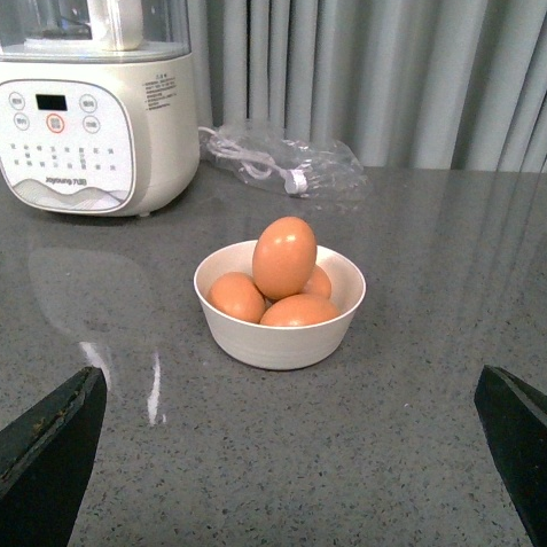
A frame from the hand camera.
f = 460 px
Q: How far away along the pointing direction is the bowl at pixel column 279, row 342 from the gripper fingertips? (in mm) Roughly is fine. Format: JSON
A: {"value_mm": 147}
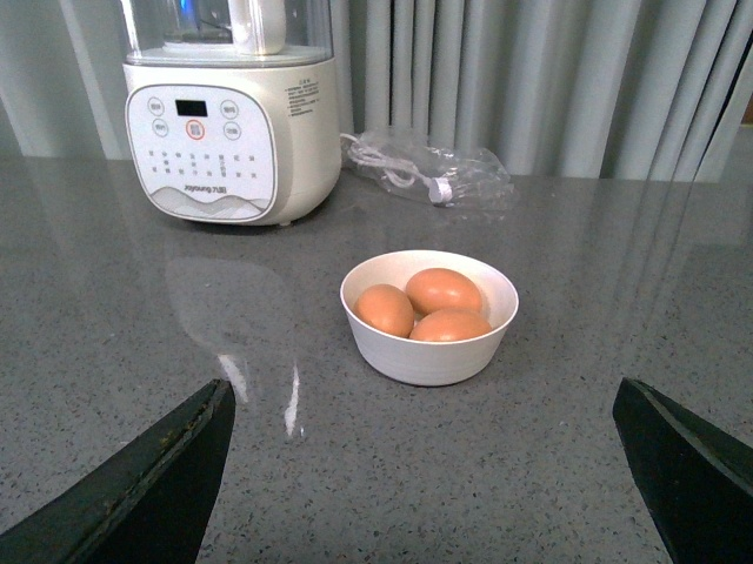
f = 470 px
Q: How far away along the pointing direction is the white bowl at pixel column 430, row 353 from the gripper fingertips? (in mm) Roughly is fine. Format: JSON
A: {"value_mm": 142}
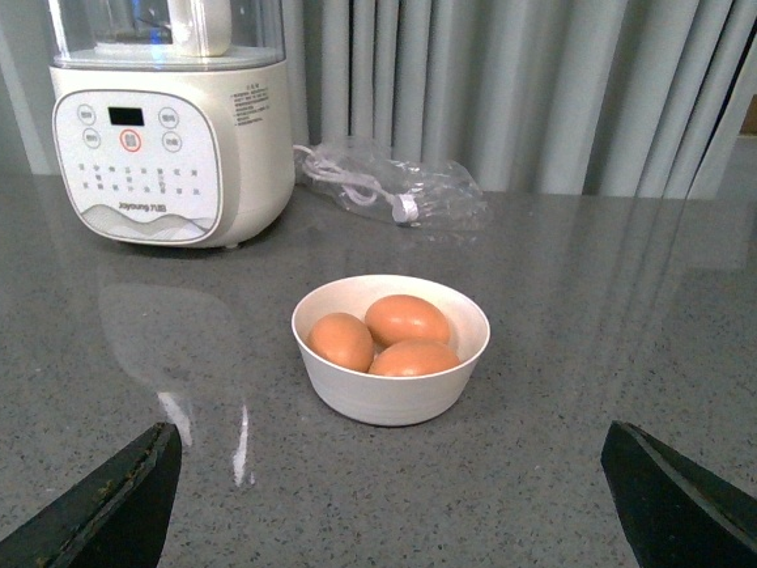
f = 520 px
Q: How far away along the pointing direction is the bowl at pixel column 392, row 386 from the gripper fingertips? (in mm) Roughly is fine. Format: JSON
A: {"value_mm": 142}
